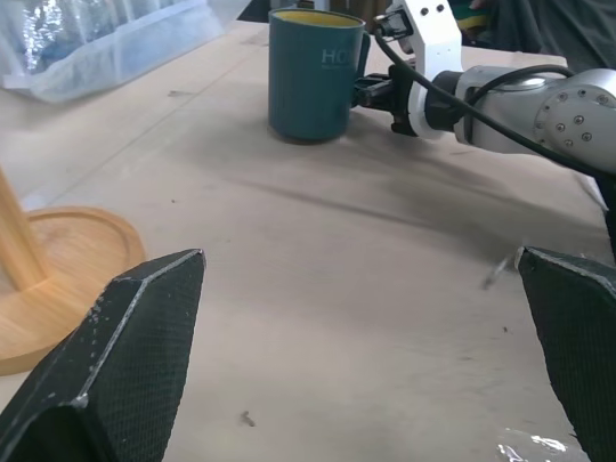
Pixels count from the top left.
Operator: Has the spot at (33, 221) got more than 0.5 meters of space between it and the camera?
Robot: No.
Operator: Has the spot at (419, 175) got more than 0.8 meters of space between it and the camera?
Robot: No.
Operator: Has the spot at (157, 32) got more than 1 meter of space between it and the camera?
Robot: No.
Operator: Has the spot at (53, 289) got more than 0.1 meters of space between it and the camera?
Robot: Yes.
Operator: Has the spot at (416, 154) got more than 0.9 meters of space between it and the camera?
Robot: No.
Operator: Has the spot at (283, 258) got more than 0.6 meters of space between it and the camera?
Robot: No.
